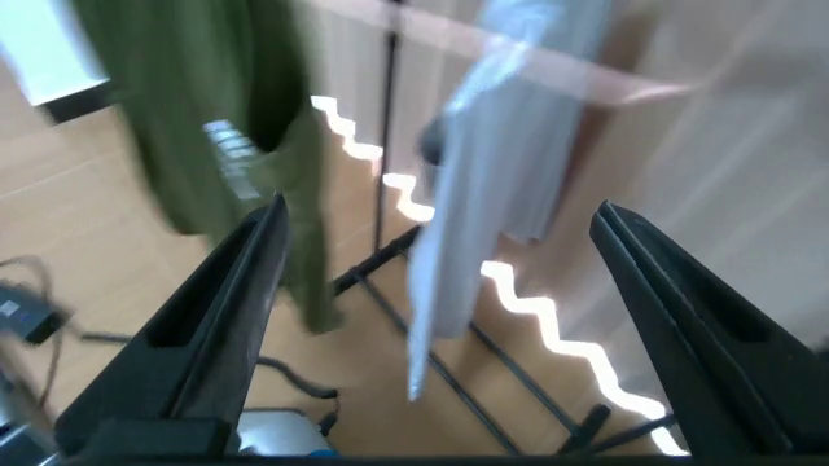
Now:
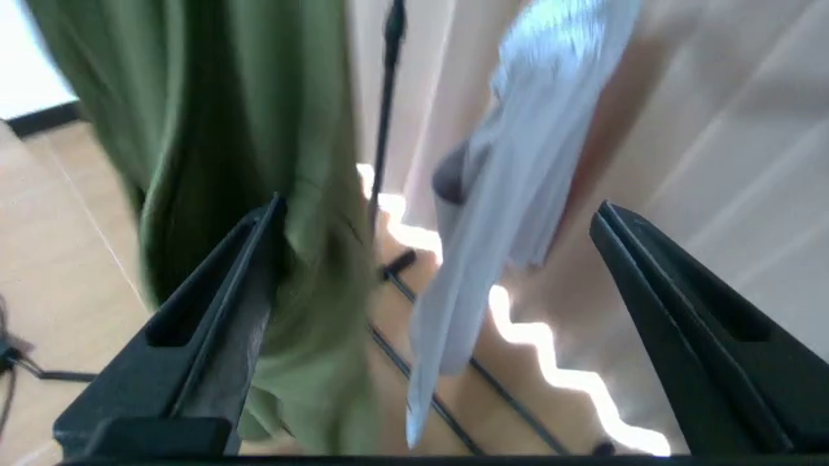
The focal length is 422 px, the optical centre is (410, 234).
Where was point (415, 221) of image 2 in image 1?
[423, 198]
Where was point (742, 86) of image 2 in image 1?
[720, 61]
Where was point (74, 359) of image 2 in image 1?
[109, 324]
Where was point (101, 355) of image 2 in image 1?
[133, 321]
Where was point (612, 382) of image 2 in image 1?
[610, 348]
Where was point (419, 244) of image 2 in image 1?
[426, 219]
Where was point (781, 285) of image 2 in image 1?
[762, 252]
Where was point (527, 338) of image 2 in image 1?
[529, 308]
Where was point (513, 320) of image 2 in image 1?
[518, 294]
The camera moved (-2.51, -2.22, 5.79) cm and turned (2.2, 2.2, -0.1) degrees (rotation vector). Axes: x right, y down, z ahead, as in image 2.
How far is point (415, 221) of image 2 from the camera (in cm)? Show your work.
Match in image 1: (423, 198)
Lens distortion: small
With the camera's turn undone = (423, 198) rotated by (-2.2, -2.2, 0.1) degrees = (407, 214)
Disparity in x = 407 - 415 = -8 px, too small to triangulate
Depth: about 126.4 cm
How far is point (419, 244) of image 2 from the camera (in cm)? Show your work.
Match in image 1: (426, 219)
Lens distortion: small
With the camera's turn undone = (426, 219) rotated by (-2.2, -2.2, 0.1) degrees = (410, 235)
Disparity in x = 410 - 419 = -9 px, too small to triangulate
Depth: about 127.1 cm
